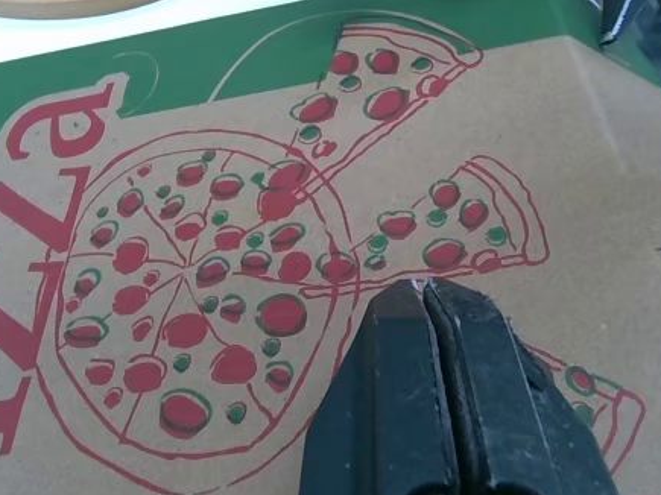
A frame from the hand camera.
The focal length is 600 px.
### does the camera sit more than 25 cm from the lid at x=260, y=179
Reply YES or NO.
NO.

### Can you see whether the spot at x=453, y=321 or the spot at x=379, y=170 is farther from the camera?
spot at x=379, y=170

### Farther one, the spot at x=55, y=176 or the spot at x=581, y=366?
spot at x=55, y=176

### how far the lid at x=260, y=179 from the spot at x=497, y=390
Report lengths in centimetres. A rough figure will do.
10

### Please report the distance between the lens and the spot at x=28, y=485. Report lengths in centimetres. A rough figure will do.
12

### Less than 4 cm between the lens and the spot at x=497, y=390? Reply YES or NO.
NO.

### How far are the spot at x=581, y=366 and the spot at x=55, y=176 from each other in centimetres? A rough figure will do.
15

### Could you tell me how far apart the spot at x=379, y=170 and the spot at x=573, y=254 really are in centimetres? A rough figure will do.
5

